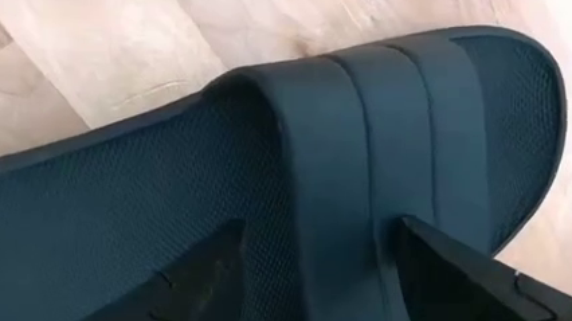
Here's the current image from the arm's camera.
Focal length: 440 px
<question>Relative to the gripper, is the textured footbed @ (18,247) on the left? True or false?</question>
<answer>true</answer>
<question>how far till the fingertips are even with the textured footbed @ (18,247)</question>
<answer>1.2 cm</answer>
